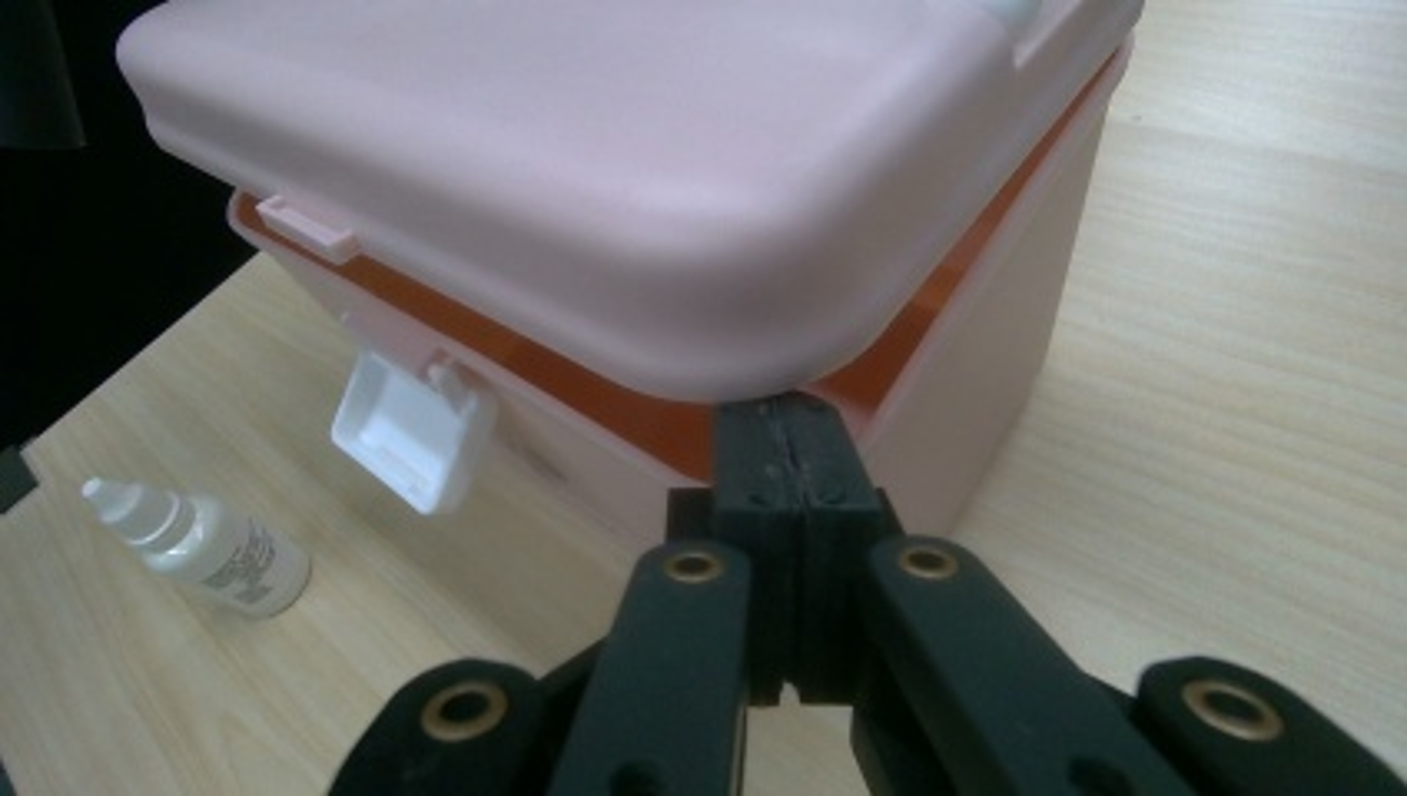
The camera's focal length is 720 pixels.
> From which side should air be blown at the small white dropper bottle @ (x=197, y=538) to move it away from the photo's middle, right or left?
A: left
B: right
B
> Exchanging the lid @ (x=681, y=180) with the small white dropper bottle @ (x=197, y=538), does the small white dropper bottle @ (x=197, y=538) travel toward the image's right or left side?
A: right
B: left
A
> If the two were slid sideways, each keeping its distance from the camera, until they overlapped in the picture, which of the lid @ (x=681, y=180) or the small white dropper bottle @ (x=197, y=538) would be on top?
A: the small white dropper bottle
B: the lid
B
